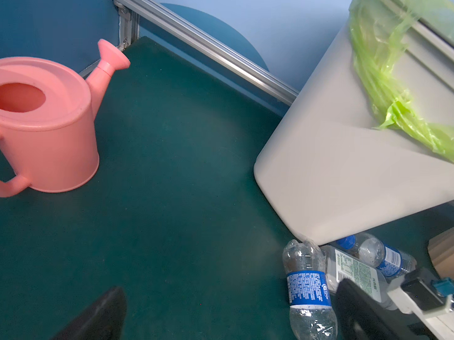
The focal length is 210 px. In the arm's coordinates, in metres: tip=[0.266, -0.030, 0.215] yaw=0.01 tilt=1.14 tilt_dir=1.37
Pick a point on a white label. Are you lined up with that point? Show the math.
White label: pixel (352, 269)
Where the gripper would land if lowered vertically: (154, 321)
Offset right in the image ≈ 0.306 m
Offset up in the image ≈ 0.069 m
Image right, in the arm's axes = (cos(yaw), sin(yaw)) = (cos(0.01), sin(0.01)) = (1.000, 0.010)
Image up, in the arm's axes = (-sin(yaw), cos(yaw)) = (-0.010, 1.000)
Move = offset right × image right + offset up × image up = 0.306 × (1.000, 0.010) + 0.069 × (-0.010, 1.000) = (0.305, 0.072) m
Goal = tip + move = (0.266, -0.030) + (0.305, 0.072) = (0.571, 0.042) m
Length of the move = √(0.305² + 0.072²) = 0.313 m
Lined up (within 0.02 m)? 0.313 ≥ 0.02, so no
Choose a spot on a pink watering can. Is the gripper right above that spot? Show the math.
Pink watering can: pixel (19, 86)
Where the gripper would land if lowered vertically: (154, 321)
Offset right in the image ≈ -0.176 m
Offset up in the image ≈ 0.173 m
Image right, in the arm's axes = (cos(yaw), sin(yaw)) = (cos(0.01), sin(0.01)) = (1.000, 0.010)
Image up, in the arm's axes = (-sin(yaw), cos(yaw)) = (-0.010, 1.000)
Move = offset right × image right + offset up × image up = -0.176 × (1.000, 0.010) + 0.173 × (-0.010, 1.000) = (-0.178, 0.171) m
Goal = tip + move = (0.266, -0.030) + (-0.178, 0.171) = (0.088, 0.141) m
Length of the move = √((-0.178)² + 0.171²) = 0.247 m
Lined up (within 0.02 m)? 0.247 ≥ 0.02, so no
